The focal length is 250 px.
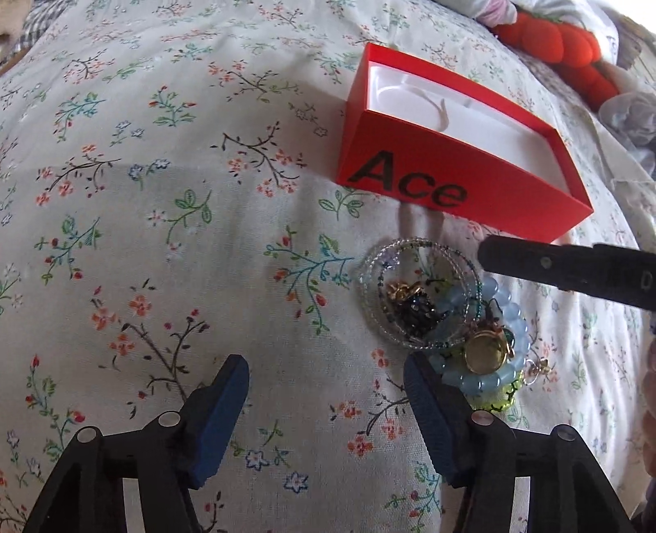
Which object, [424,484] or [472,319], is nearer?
[424,484]

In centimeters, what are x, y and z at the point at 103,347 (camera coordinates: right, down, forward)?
(-10.0, 3.2, 10.4)

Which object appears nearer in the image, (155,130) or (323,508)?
(323,508)

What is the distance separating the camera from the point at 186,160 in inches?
5.83

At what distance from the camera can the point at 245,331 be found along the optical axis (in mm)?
131

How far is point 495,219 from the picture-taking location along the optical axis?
7.31 inches

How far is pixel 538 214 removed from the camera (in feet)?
0.56

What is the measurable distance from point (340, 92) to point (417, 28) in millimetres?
261

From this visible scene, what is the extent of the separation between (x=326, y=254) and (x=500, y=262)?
8.9 centimetres

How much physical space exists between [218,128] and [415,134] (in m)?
0.12

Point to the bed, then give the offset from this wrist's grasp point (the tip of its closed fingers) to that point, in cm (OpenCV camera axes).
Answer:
(163,204), offset (-8.6, -7.2, 0.8)

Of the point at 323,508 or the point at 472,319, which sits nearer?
the point at 323,508

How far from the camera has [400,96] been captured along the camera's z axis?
178mm

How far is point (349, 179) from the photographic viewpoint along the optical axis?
0.17 meters

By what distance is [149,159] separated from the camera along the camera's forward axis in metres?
0.14

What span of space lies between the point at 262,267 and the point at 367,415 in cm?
8.6

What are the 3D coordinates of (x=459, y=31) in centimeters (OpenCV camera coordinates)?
(20.6, -38.7, 32.5)

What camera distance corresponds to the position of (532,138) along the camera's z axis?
0.19m
